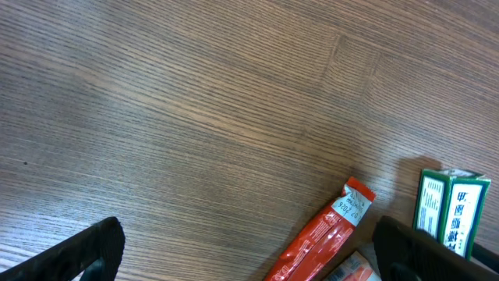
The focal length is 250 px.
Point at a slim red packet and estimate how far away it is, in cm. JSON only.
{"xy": [313, 249], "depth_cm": 19.8}
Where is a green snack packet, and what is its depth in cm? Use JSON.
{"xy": [453, 187], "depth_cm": 18.5}
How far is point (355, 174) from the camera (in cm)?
20.9
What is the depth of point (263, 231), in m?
0.20
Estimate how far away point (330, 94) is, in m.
0.20
